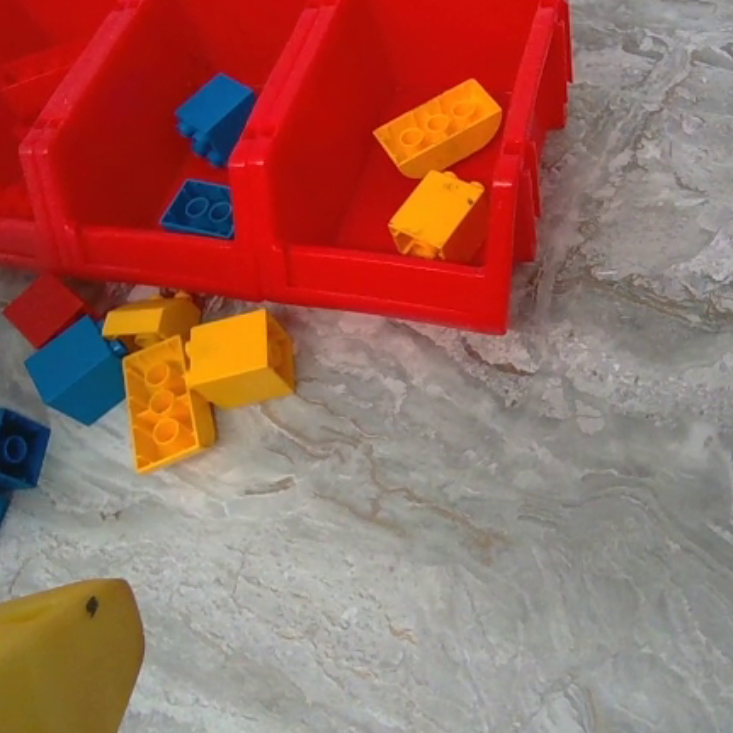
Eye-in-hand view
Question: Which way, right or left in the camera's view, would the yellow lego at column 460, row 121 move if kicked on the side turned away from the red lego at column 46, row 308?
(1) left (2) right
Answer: 1

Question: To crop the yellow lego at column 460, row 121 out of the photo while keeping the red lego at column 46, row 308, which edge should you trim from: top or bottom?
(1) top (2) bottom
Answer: 1

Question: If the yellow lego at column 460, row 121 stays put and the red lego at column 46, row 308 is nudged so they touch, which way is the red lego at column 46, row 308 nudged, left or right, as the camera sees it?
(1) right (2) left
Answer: 1

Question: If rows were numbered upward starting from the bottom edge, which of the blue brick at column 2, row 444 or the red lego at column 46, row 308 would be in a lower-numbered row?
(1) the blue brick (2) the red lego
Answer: 1

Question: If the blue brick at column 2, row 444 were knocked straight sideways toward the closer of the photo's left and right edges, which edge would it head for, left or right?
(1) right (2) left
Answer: 2

